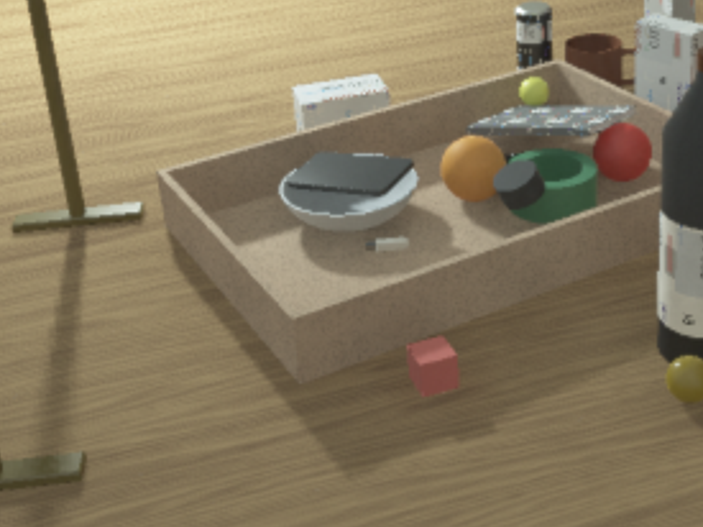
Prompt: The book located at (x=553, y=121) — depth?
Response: 1.51 metres.

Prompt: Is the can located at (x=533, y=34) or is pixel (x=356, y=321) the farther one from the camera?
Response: The can located at (x=533, y=34).

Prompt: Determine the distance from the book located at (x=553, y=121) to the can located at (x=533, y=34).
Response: 0.26 metres.

